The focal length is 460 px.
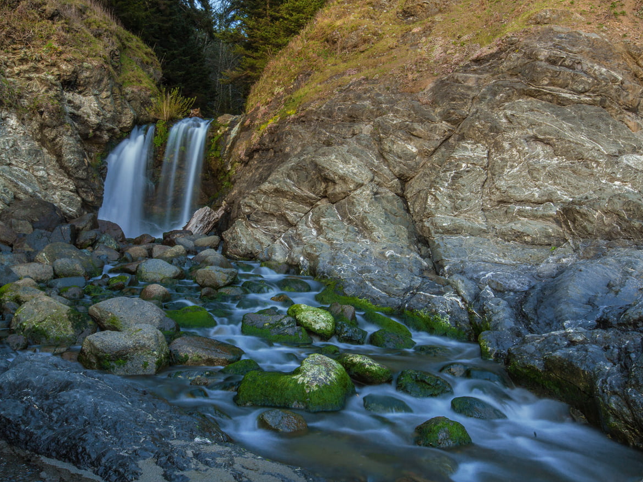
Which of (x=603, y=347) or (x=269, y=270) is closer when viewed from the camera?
(x=603, y=347)

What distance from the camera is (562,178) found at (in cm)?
993

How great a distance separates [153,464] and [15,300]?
5597 millimetres

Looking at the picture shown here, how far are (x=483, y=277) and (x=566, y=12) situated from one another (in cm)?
816

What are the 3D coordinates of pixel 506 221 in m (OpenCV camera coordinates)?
(3.84, -0.42, 9.87)

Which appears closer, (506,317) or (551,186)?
(506,317)

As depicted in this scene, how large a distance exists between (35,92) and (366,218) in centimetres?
1028

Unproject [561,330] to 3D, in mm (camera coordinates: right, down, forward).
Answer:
(3235, 1212, 6470)

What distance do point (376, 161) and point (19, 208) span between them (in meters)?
9.23

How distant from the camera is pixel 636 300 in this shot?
247 inches

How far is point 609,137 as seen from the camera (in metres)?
10.2

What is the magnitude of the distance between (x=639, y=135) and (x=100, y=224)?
13.4 metres

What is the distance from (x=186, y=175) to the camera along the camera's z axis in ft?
50.5

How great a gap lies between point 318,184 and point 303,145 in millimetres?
1579

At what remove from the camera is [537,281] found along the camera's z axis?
8293 millimetres

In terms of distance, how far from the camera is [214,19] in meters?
26.1

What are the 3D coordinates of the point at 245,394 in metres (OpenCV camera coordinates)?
(-0.89, 1.80, 5.41)

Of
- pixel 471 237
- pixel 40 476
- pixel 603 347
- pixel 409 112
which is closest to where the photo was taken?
pixel 40 476

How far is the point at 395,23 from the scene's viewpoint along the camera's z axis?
593 inches

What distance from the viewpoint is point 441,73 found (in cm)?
1245

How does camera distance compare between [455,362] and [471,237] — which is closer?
[455,362]

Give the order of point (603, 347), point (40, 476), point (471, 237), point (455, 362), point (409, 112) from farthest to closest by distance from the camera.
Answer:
point (409, 112) > point (471, 237) > point (455, 362) > point (603, 347) > point (40, 476)

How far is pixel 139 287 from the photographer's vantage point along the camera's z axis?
9.28m
